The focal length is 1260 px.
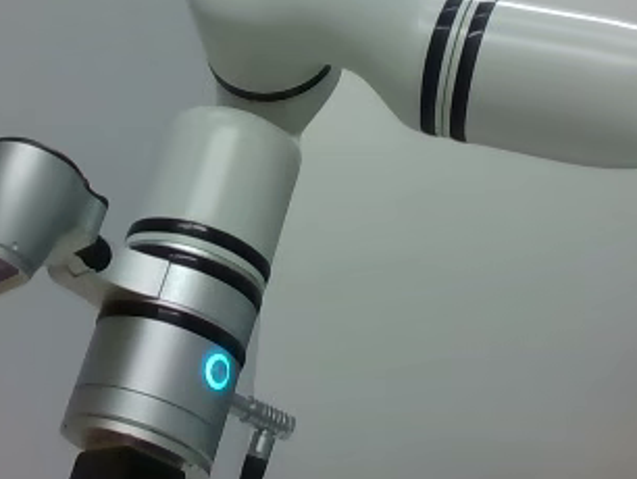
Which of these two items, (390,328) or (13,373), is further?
(390,328)

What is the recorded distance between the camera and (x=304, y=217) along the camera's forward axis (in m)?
2.769

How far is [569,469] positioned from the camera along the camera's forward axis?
2.890 meters

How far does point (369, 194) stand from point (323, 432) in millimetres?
524

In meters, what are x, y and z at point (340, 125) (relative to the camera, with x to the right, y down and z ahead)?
(0.048, -0.248, 2.783)

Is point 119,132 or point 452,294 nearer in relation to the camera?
point 119,132

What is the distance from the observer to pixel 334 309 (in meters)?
2.782

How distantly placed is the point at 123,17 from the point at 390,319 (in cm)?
197.7

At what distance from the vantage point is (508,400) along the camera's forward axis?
2.864m

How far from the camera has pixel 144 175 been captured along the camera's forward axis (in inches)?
34.60

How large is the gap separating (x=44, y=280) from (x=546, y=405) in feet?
7.075

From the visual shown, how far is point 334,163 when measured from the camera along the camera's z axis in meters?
2.781

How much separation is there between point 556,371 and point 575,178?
0.428 m

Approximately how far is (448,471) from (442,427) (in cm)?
9.4

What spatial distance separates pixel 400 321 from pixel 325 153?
0.402m

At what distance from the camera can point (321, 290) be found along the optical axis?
277.5 centimetres

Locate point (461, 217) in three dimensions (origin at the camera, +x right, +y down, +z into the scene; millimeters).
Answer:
(310, -49, 2842)

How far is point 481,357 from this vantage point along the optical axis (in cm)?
285.1

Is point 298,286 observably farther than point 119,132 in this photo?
Yes

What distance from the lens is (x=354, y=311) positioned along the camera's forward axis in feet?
9.158

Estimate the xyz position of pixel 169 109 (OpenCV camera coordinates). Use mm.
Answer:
(-104, -92, 884)
